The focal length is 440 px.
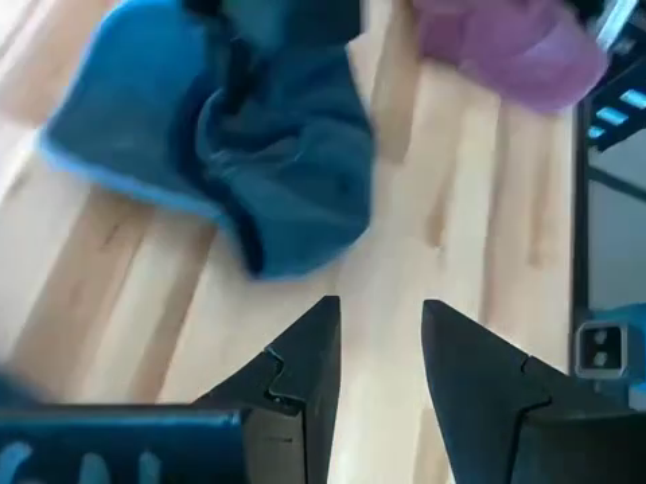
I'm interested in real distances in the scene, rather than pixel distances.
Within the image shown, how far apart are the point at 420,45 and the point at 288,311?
11.05 inches

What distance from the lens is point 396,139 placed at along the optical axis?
38.5 centimetres

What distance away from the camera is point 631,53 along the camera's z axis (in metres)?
0.54

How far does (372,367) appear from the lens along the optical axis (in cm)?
31.8

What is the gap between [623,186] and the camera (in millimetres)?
1645

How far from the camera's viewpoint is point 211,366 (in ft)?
0.96

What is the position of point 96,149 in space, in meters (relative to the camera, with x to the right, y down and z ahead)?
(-0.142, -0.058, 0.283)

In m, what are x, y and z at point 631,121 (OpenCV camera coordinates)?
(0.470, -0.183, 0.629)

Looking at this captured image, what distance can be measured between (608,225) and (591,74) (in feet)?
4.58

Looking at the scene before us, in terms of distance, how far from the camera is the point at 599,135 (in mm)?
671

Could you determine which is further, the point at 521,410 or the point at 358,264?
the point at 358,264

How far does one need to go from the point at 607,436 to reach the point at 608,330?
0.36 m

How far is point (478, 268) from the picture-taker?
0.37 meters

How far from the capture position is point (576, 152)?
44.0 centimetres

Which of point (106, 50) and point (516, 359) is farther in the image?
point (106, 50)

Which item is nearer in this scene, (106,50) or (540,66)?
(106,50)

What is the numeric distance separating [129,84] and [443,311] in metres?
0.29

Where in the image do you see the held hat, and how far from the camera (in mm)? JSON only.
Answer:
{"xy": [281, 160], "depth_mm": 308}
